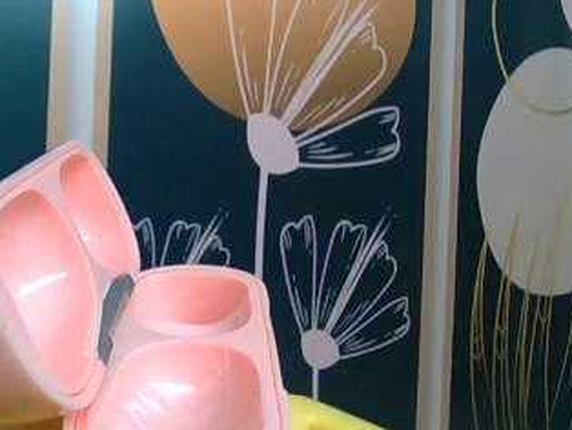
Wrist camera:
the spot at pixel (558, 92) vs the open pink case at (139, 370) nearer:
The open pink case at (139, 370)
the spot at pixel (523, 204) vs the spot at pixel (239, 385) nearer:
The spot at pixel (239, 385)
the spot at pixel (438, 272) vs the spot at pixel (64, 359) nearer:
The spot at pixel (64, 359)
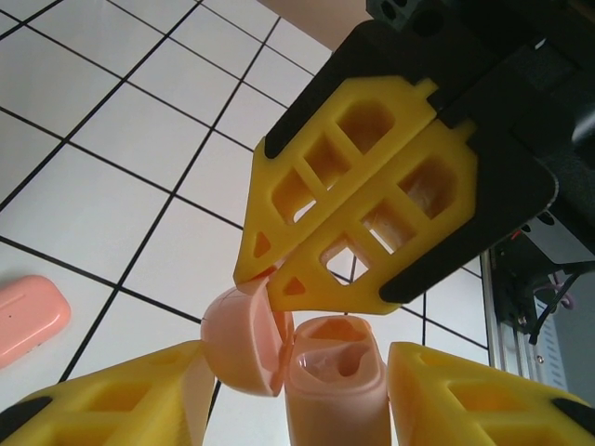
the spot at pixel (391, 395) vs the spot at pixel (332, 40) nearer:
The spot at pixel (391, 395)
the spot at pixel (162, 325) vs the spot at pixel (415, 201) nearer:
The spot at pixel (415, 201)
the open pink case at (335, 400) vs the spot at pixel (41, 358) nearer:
The open pink case at (335, 400)
